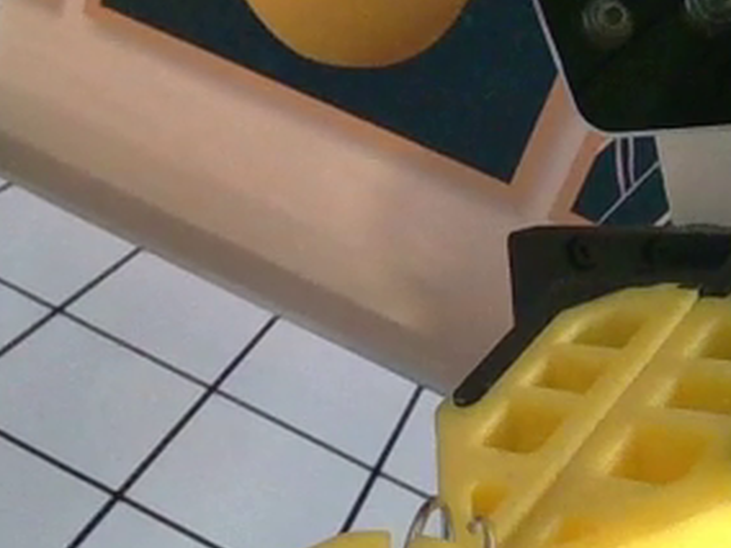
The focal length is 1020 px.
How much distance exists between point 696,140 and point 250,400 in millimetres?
422

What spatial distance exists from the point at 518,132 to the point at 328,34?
139mm

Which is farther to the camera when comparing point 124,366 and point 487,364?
point 124,366

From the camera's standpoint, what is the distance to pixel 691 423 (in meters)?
0.123

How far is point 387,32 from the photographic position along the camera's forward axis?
25.34 inches

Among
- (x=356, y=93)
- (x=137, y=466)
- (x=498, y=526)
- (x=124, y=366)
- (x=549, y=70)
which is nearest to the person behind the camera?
(x=498, y=526)

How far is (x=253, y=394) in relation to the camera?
0.574 meters

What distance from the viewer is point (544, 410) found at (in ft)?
0.447

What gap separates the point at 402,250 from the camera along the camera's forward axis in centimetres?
70.2

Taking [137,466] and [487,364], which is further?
[137,466]

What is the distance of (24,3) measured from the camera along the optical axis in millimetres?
715

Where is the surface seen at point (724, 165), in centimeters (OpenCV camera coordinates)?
(6.2, -1.9, 17.5)

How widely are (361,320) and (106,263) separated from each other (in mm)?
186

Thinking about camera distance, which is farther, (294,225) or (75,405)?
(294,225)

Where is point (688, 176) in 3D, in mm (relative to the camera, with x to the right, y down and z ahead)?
(57, -17, 180)

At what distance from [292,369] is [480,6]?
248 mm

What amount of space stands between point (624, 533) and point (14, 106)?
2.361 ft

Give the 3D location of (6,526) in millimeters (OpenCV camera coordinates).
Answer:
(-155, 108, 445)

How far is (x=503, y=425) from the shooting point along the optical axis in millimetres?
138

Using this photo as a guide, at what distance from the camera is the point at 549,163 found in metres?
0.646

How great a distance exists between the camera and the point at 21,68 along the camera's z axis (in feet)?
2.417

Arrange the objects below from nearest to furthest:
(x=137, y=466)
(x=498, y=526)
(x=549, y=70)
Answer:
1. (x=498, y=526)
2. (x=137, y=466)
3. (x=549, y=70)

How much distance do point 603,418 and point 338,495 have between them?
16.23 inches
